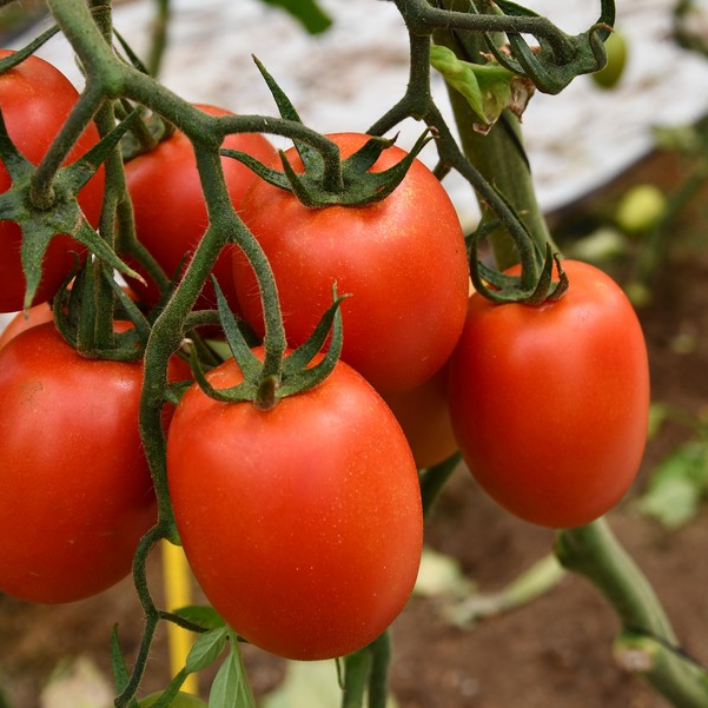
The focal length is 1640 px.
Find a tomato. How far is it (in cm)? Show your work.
Location: (298, 511)
Opposite edges: (227, 363), (362, 646)
Span in the image = √((362 − 227)² + (646 − 363)²) = 314 px
Physical span ≈ 6.9 cm
Distance = focal length × physical span ÷ span in the image = 1640 × 6.9 ÷ 314 = 36.0 cm
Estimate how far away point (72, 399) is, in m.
0.38
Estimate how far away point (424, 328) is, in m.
0.38
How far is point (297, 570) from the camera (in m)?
0.36
